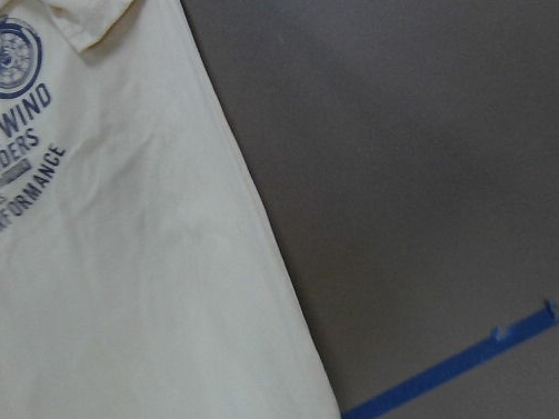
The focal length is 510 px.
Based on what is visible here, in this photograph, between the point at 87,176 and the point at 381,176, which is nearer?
the point at 381,176

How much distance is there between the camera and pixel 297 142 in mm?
296

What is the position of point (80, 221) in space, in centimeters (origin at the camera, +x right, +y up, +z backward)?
(-12.2, -0.7, -32.0)

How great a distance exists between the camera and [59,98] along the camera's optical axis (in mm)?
325

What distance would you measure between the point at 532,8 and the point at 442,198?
0.113 metres

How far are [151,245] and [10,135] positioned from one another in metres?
0.119

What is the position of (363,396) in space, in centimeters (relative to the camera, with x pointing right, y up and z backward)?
(4.6, -10.2, -28.3)

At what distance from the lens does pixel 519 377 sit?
0.876 feet

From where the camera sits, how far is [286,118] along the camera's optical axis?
29.8cm

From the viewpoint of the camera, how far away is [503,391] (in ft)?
0.880

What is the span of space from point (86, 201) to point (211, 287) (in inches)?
3.77

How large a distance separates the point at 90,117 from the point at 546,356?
11.56 inches

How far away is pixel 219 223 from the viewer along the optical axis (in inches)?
11.89

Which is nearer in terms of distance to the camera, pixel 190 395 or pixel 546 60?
pixel 546 60

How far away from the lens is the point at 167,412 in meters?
0.302

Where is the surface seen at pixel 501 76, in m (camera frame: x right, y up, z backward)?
(0.120, 0.072, -0.274)

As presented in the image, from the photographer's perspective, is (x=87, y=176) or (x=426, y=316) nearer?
(x=426, y=316)

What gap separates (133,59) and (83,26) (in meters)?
0.039

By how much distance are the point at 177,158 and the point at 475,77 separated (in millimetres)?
176

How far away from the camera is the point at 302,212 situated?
29.4cm

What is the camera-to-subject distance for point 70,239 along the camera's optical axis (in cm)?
32.1
